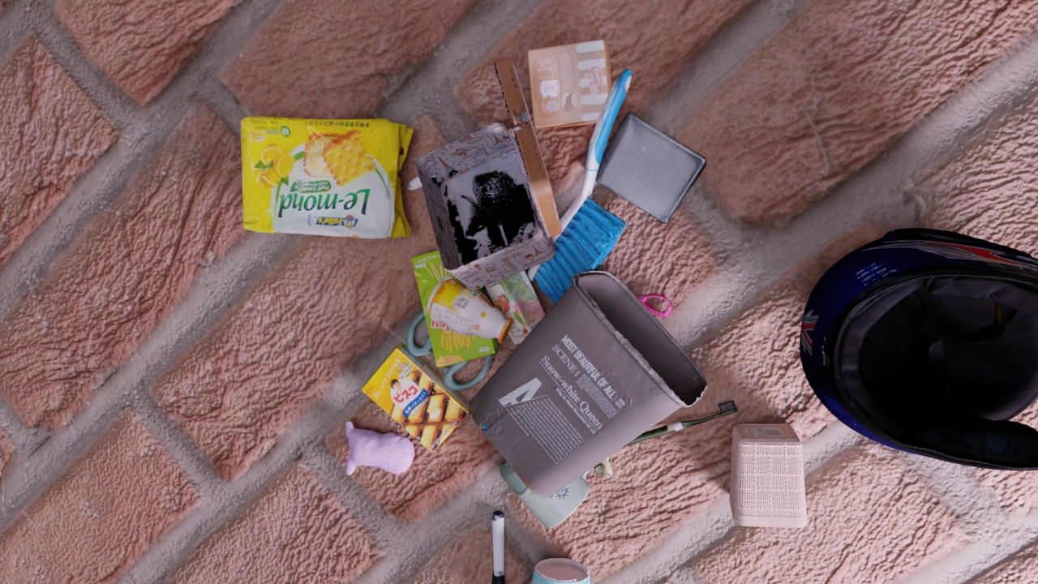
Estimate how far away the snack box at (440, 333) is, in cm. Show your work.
Edges: (436, 251), (464, 361)
Actual span ~ 15.6 cm
Span in the image = sqrt((464 - 436)**2 + (361 - 251)**2) = 114 px
Focal length ~ 740 px
Depth = focal length * actual span / span in the image = 740 * 15.6 / 114 = 101.3 cm
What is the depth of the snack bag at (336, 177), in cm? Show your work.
Edges: (240, 151), (408, 151)
Actual span ~ 22.8 cm
Span in the image = 408 - 240 = 168 px
Depth = focal length * actual span / span in the image = 740 * 22.8 / 168 = 100.4 cm
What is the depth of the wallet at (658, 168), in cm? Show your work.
Edges: (609, 144), (687, 192)
Actual span ~ 11.9 cm
Span in the image = sqrt((687 - 609)**2 + (192 - 144)**2) = 92 px
Depth = focal length * actual span / span in the image = 740 * 11.9 / 92 = 95.7 cm
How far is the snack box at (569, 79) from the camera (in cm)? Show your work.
Edges: (569, 43), (569, 126)
Actual span ~ 10.3 cm
Span in the image = 126 - 43 = 83 px
Depth = focal length * actual span / span in the image = 740 * 10.3 / 83 = 91.8 cm
